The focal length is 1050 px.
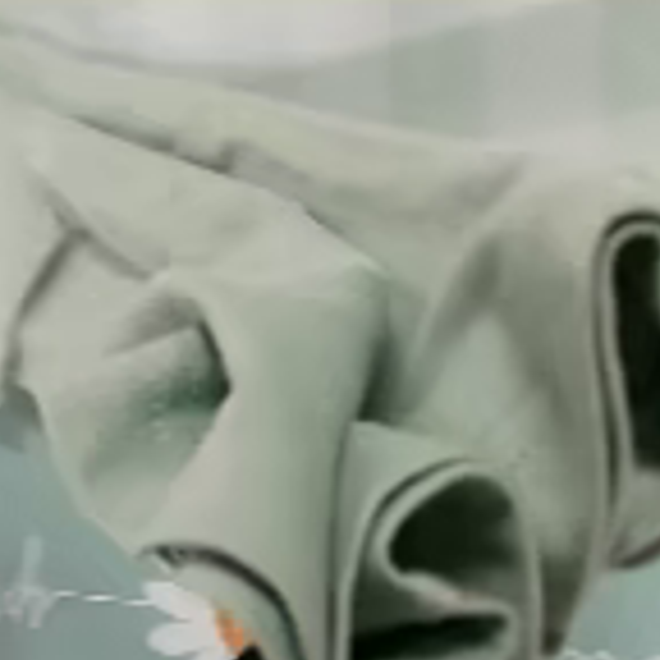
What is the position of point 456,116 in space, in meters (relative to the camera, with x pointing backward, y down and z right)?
(-0.383, -0.075, 0.045)

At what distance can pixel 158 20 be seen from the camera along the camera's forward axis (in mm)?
460

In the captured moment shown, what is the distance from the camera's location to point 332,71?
41.3 cm

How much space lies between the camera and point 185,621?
0.45 metres

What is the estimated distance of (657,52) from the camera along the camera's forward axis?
1.129 ft

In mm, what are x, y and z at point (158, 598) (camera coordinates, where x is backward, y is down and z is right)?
(-454, 118, -76)

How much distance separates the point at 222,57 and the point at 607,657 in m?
0.28

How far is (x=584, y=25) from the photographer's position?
0.36 m

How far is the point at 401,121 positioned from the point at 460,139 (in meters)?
0.03

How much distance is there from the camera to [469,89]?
381 millimetres

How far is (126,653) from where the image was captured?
0.47 meters

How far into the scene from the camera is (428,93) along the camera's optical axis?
390 mm

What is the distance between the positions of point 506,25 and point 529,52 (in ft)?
0.04

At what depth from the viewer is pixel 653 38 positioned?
0.34m

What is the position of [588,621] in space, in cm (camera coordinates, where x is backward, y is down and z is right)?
(-34.7, 9.8, 8.7)

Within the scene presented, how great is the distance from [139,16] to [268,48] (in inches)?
2.81
